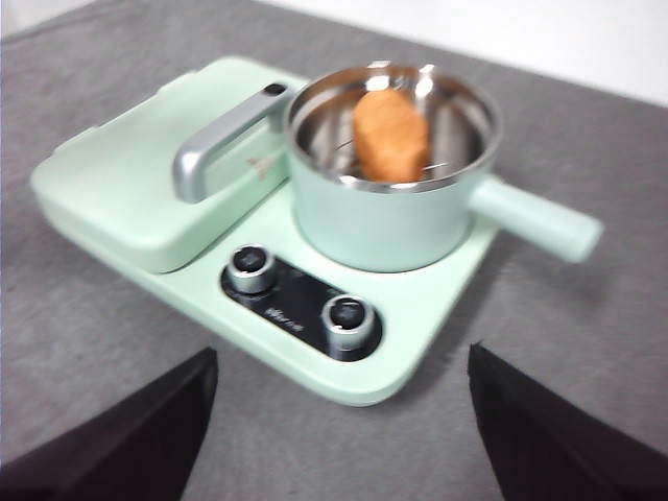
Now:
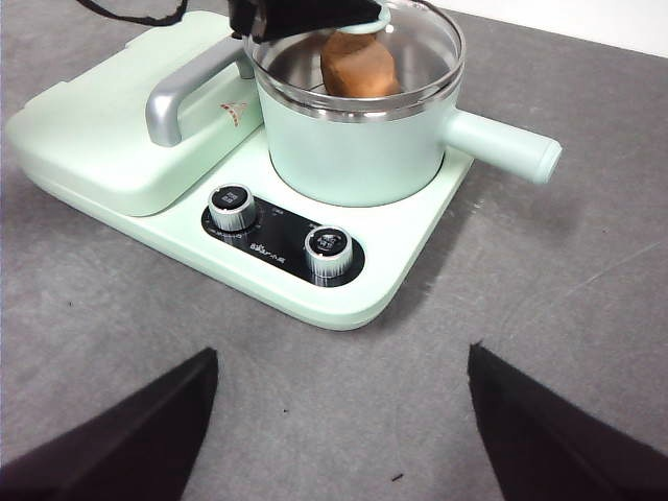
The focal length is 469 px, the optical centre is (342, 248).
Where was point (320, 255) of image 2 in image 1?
[339, 327]
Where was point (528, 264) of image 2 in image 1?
[558, 339]
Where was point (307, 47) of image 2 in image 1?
[337, 104]
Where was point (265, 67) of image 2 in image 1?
[294, 128]
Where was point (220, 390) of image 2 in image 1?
[226, 463]
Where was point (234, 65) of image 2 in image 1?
[264, 120]
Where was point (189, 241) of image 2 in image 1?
[204, 302]
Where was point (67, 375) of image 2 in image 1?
hidden
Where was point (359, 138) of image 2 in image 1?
[385, 209]
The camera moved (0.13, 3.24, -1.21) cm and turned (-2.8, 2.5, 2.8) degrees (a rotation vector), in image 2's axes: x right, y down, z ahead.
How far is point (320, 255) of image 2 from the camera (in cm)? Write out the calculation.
In image 1: (339, 327)
Lens distortion: small
Without the rotation = (339, 327) rotated by (2.8, -2.5, -2.8) degrees = (322, 304)
Disparity in y = 304 − 255 = 49 px
Pixels from centre = 304 − 248 = 56 px
Depth = (focal length × move down − pixels from centre × move ahead) / disparity = (469 × 3.24 − 56 × (-1.21)) / 49 = (1519.56 − (-67.76)) / 49 = 1587.32 / 49 = 32.4 cm
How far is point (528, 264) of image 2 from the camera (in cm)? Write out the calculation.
In image 1: (558, 339)
Lens distortion: small
Without the rotation = (558, 339) rotated by (2.8, -2.5, -2.8) degrees = (536, 304)
Disparity in y = 304 − 264 = 40 px
Pixels from centre = 304 − 248 = 56 px
Depth = (focal length × move down − pixels from centre × move ahead) / disparity = (469 × 3.24 − 56 × (-1.21)) / 40 = (1519.56 − (-67.76)) / 40 = 1587.32 / 40 = 39.7 cm
